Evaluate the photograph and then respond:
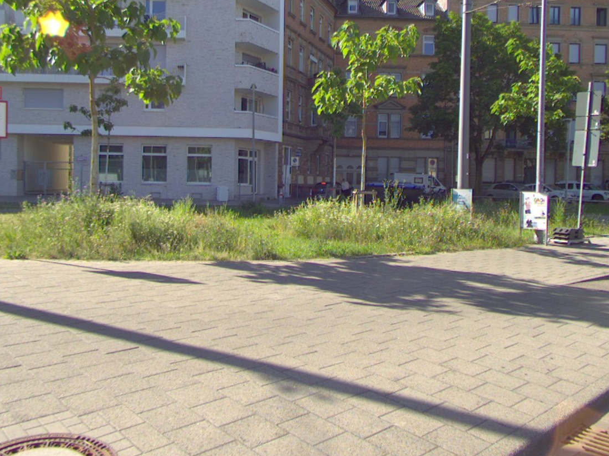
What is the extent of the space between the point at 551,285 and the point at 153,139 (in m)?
29.0

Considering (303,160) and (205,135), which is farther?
(303,160)

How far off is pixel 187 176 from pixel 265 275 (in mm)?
27559

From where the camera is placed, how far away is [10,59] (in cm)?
1051

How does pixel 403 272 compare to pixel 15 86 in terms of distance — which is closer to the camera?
pixel 403 272

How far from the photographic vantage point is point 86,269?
7.44 metres

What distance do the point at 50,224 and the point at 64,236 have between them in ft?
5.18

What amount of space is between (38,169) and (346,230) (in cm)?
2824

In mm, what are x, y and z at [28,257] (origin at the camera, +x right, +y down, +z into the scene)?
(-4217, 450, 8148)

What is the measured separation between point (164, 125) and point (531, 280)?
27961 millimetres

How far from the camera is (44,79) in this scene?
103 feet

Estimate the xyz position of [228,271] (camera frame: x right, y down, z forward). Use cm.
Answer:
(-109, 59, 781)

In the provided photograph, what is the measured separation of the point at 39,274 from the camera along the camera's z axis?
6.91 m

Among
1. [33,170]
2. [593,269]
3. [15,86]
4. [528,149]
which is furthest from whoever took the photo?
[528,149]

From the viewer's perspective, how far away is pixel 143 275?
7246mm

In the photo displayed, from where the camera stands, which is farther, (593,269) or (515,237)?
(515,237)

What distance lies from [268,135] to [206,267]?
28.2 meters

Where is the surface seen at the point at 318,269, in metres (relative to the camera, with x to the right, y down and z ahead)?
(0.20, 0.59, 8.41)

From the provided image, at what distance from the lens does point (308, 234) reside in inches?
510

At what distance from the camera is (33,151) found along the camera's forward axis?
3533 cm

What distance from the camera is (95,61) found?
9442mm

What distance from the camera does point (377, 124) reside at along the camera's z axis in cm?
4994

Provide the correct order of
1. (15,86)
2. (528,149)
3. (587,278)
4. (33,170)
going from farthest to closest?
(528,149)
(33,170)
(15,86)
(587,278)
